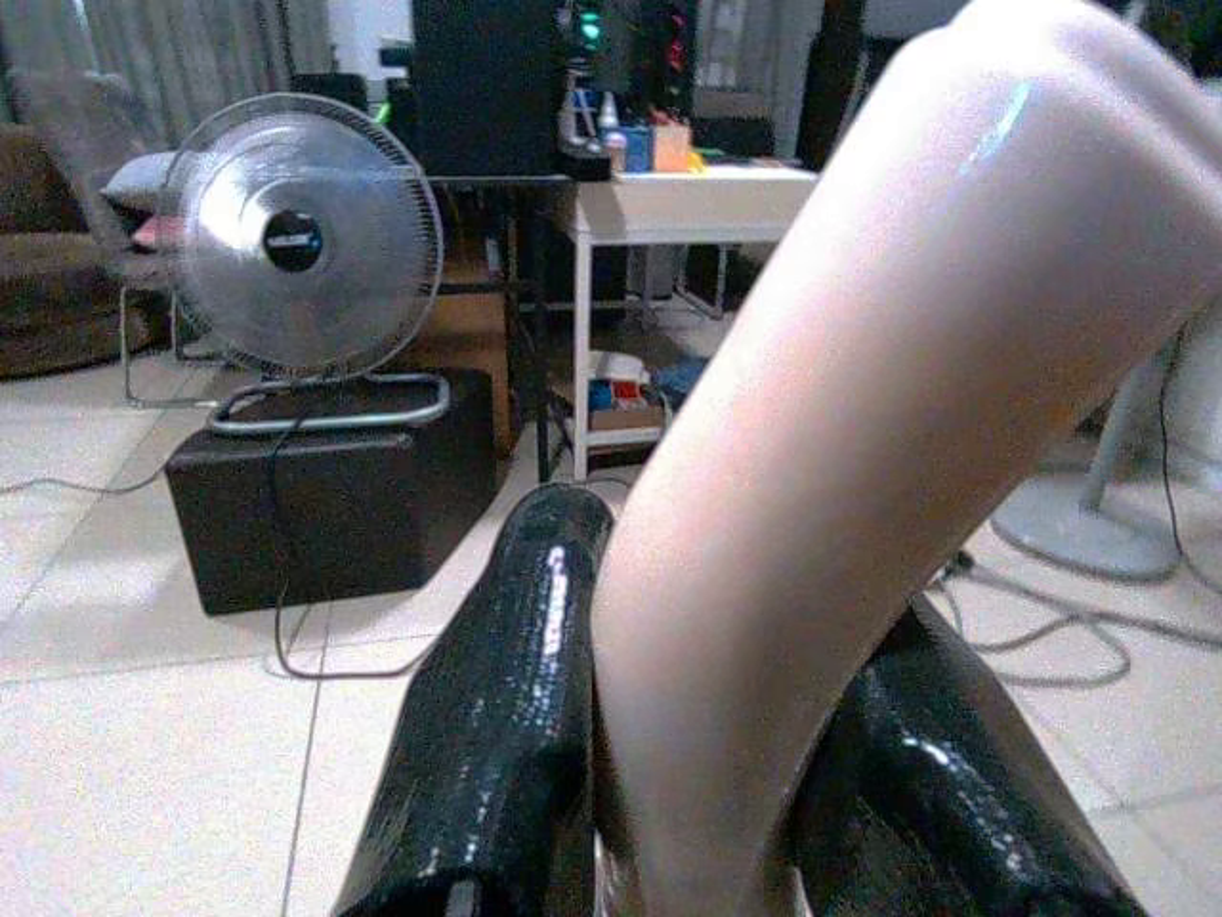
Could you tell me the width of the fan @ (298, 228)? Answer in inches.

15.7

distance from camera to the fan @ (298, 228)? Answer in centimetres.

111.8

